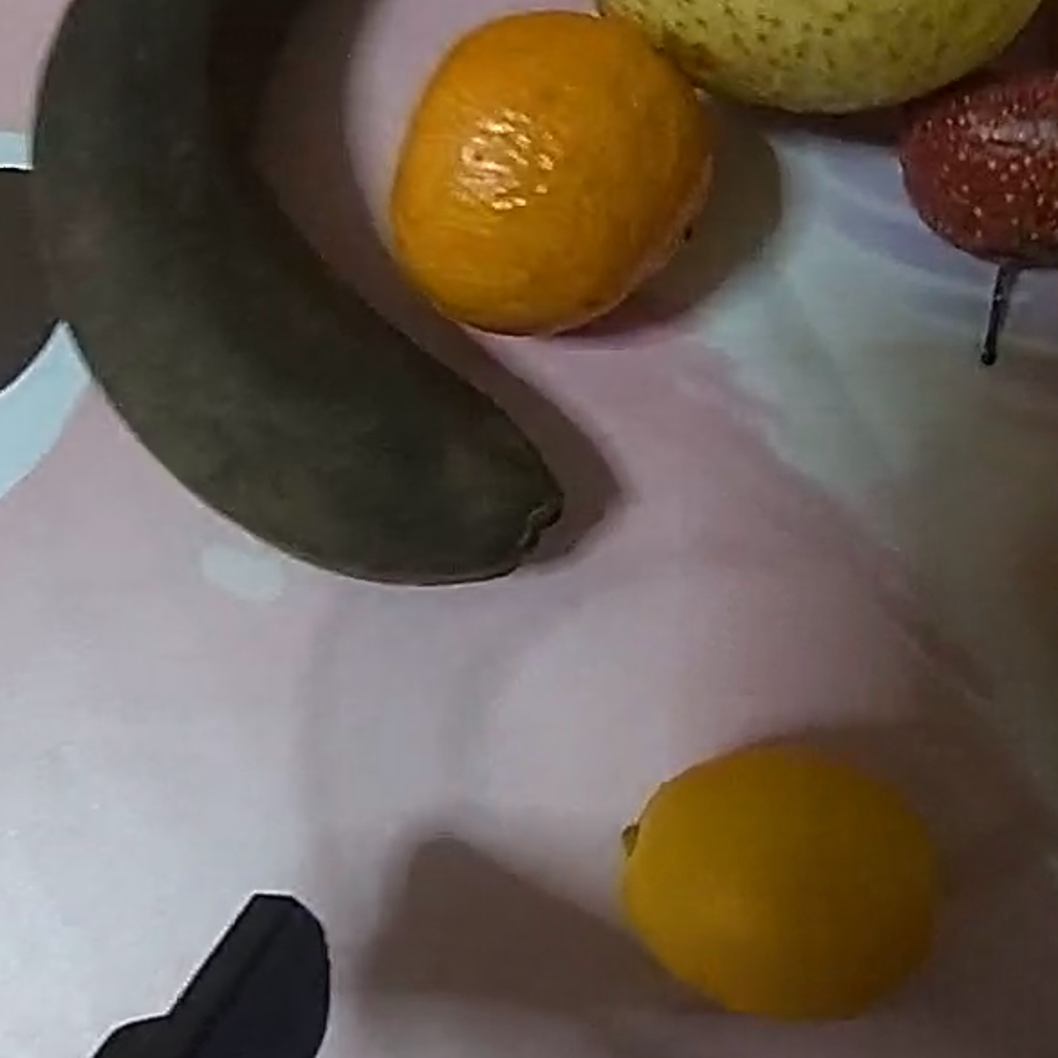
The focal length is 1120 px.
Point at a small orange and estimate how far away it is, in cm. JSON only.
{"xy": [780, 881], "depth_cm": 11.5}
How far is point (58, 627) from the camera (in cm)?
13.3
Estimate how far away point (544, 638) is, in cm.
14.0
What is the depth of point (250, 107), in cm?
12.8
